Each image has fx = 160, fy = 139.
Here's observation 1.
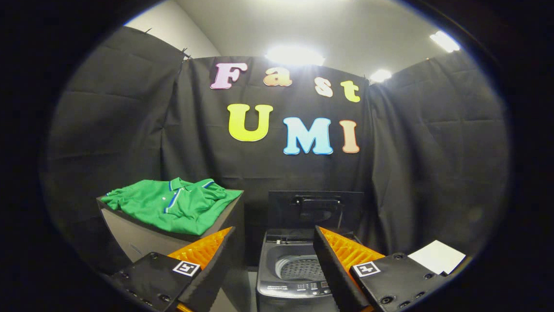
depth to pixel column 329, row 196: 0.533 m
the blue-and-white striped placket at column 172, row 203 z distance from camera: 0.267 m
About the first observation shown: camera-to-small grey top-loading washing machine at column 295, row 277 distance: 0.421 m
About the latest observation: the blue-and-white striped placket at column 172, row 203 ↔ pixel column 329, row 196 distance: 0.494 m
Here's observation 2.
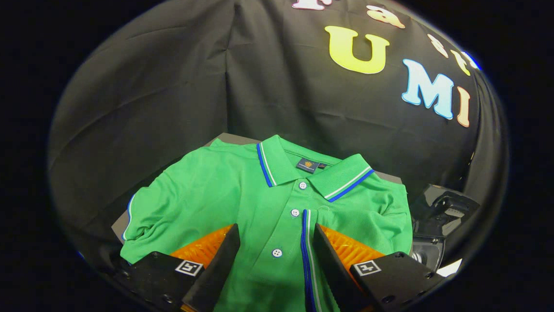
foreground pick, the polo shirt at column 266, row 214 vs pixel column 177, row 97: the polo shirt at column 266, row 214
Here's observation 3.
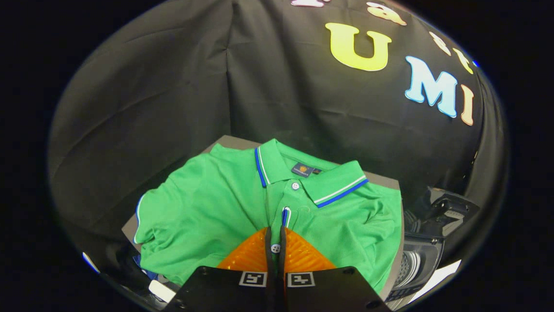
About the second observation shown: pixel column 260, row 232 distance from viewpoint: 0.150 m
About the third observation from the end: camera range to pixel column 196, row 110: 1.014 m
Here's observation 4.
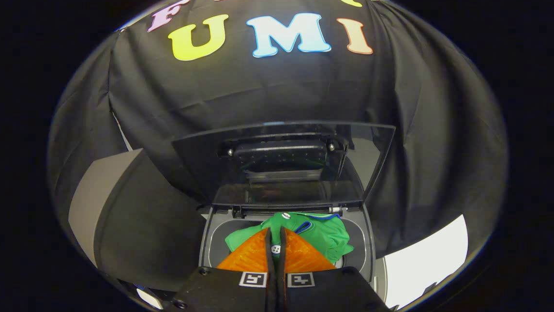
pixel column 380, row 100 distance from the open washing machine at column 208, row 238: 1.072 m
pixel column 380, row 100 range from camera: 0.735 m
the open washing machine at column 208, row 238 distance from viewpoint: 0.306 m
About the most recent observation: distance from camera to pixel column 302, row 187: 0.297 m
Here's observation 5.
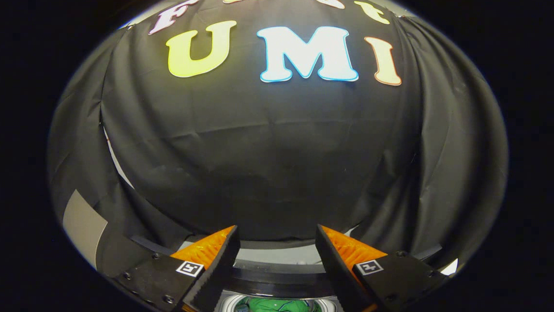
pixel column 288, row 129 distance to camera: 0.596 m
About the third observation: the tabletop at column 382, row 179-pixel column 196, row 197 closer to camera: pixel column 196, row 197
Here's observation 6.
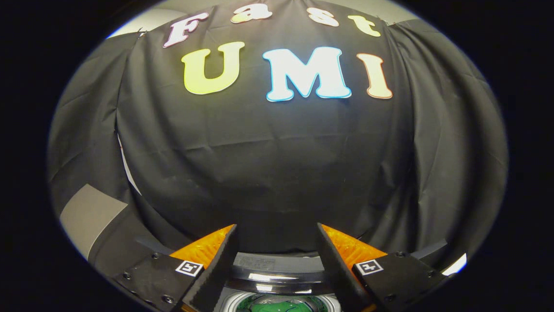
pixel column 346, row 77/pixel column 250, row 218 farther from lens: pixel column 250, row 218
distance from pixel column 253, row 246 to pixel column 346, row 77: 1.216 m
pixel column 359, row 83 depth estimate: 0.603 m
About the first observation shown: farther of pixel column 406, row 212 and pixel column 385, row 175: pixel column 385, row 175
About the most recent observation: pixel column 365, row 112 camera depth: 0.640 m
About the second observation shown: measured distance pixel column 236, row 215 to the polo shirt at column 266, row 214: 0.035 m
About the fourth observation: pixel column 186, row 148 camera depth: 0.250 m
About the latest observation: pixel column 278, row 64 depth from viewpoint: 0.594 m
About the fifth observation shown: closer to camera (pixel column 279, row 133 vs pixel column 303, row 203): pixel column 279, row 133
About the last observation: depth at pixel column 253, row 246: 0.859 m
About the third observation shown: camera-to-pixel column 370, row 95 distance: 0.617 m
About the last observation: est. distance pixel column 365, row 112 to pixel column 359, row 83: 0.163 m
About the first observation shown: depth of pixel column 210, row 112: 1.037 m
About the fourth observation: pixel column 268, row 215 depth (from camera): 0.339 m
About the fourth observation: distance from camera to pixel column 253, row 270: 0.068 m
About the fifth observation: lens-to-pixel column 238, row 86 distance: 0.531 m
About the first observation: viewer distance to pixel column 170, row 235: 0.192 m
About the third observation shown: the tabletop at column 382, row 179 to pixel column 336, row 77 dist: 0.592 m
